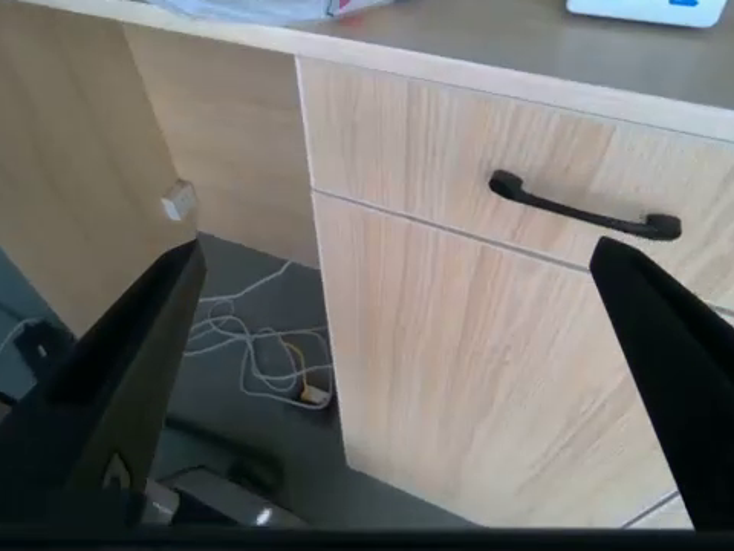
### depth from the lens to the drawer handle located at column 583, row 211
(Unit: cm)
29.6 cm.

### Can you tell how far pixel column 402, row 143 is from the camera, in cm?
32.3 cm.

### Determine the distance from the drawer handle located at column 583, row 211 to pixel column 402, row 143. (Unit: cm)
11.8 cm.

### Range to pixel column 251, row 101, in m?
1.013 m.

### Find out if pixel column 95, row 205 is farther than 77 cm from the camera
Yes.

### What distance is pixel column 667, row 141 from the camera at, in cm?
25.6 cm.

